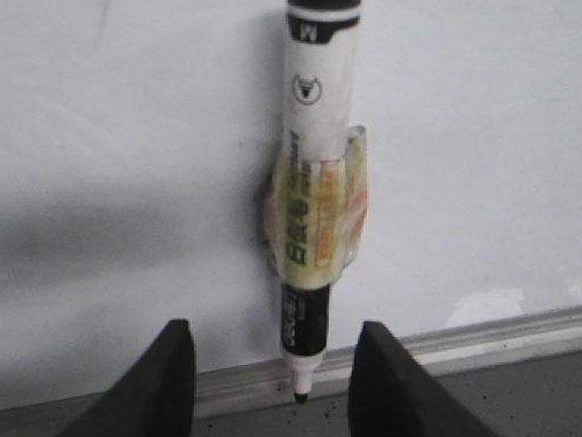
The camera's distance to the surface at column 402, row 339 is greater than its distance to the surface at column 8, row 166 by 2 inches.
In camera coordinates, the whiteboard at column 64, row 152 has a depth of 6 inches.
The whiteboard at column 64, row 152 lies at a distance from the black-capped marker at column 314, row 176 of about 3 inches.
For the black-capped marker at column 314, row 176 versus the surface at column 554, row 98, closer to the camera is the black-capped marker at column 314, row 176.
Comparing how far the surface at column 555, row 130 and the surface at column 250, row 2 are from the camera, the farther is the surface at column 555, row 130.
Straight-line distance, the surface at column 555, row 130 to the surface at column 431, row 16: 2 inches.
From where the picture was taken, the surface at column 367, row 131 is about 6 inches away.
